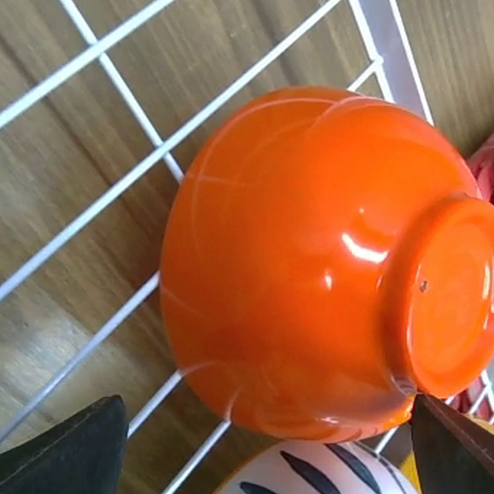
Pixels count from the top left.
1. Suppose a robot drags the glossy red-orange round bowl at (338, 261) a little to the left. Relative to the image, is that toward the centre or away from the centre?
toward the centre
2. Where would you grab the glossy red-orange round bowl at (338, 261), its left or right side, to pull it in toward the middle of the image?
left
